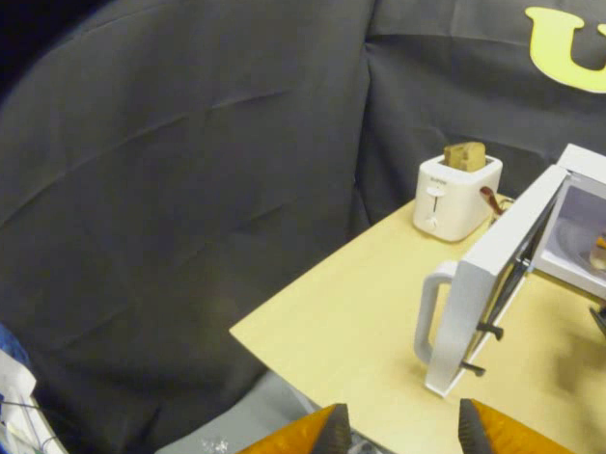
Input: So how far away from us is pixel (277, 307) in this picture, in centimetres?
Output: 50.5 cm
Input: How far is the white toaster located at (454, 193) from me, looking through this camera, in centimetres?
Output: 55.7 cm
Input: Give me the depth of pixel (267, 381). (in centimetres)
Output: 114.0 cm
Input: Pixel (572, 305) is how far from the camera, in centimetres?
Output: 38.5 cm
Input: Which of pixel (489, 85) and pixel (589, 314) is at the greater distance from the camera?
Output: pixel (489, 85)
